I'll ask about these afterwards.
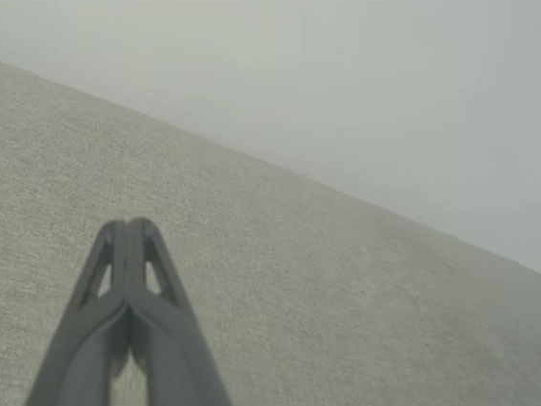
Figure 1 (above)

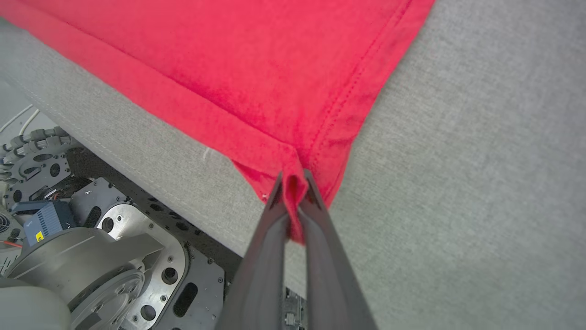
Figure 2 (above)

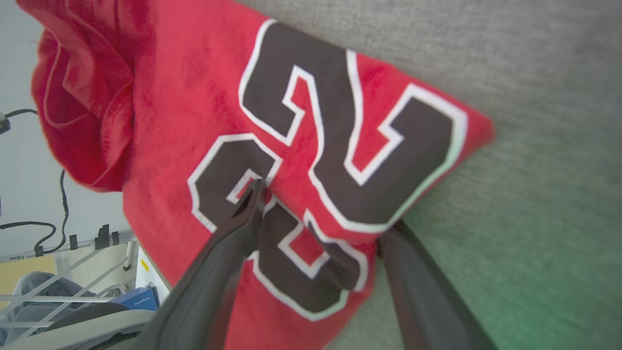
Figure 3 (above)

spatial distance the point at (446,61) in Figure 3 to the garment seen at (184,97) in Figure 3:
0.12 meters
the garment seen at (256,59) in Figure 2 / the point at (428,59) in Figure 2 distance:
0.10 meters
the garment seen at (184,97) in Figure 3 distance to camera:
0.12 meters
